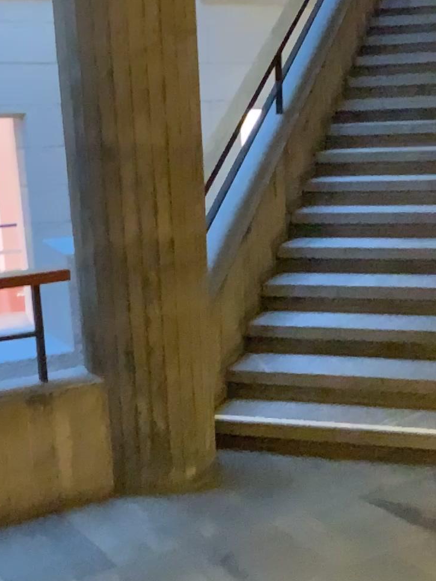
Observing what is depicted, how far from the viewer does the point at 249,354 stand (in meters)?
4.86

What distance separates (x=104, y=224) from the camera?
3.71 metres

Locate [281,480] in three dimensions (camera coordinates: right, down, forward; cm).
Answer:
(27, 81, 403)

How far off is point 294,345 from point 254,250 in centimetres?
54

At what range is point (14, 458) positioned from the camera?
372 centimetres

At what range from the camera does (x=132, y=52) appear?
11.7 ft

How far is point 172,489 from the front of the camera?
12.9 ft

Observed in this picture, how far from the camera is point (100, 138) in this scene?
367 cm

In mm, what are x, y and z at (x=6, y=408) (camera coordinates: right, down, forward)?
(-808, 453, 3670)

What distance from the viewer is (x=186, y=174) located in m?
3.79

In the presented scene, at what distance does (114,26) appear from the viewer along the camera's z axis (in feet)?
11.7

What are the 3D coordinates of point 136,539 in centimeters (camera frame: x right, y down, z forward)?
(-30, 92, 351)

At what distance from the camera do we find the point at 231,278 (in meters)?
4.78
